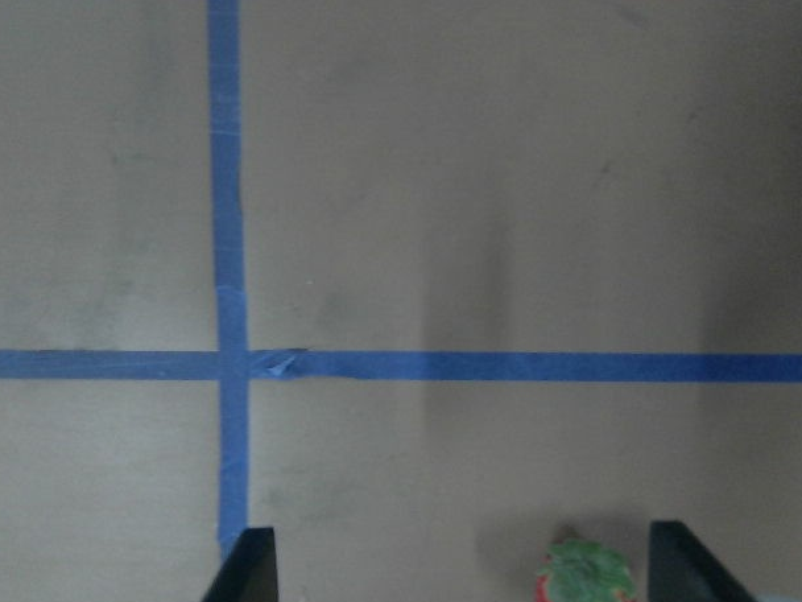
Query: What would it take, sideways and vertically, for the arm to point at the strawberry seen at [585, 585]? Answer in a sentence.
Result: Centering the claw on the strawberry seen at [585, 585] means moving it 42 mm to the right and 30 mm down.
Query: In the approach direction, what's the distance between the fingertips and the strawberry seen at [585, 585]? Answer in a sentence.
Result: The fingertips would come level with the strawberry seen at [585, 585] after a forward move of 31 mm.
